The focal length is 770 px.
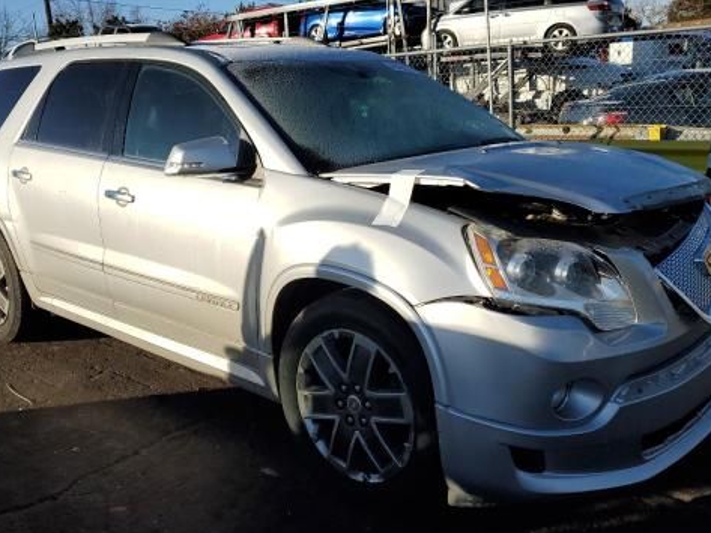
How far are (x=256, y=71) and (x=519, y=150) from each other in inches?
50.4

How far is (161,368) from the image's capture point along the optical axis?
4.47 meters

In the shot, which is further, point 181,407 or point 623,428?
point 181,407

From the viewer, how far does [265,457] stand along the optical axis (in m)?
3.38

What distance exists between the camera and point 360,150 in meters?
3.38

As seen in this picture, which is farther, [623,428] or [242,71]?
[242,71]

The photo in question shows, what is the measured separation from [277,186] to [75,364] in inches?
86.1

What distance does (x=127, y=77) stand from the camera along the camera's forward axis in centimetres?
392

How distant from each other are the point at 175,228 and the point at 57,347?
6.27 feet

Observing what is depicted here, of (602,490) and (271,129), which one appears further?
(271,129)

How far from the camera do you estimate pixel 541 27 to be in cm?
1602

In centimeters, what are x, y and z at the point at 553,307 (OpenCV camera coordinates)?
(63, 13, 246)

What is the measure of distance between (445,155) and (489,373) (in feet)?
4.10

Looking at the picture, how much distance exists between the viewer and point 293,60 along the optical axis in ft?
12.6

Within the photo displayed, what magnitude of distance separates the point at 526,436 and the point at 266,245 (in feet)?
4.13

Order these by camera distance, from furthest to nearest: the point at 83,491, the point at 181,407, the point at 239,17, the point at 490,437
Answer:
the point at 239,17, the point at 181,407, the point at 83,491, the point at 490,437

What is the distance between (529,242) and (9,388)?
311cm

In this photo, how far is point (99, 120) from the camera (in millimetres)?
4003

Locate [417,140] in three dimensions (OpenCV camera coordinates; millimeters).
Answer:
(294, -602, 3640)

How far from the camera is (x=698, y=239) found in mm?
2978

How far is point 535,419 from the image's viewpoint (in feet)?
8.08

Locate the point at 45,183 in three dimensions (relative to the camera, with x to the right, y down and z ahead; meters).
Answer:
(-1.71, -0.46, 4.18)

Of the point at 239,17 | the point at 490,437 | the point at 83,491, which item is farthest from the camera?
the point at 239,17
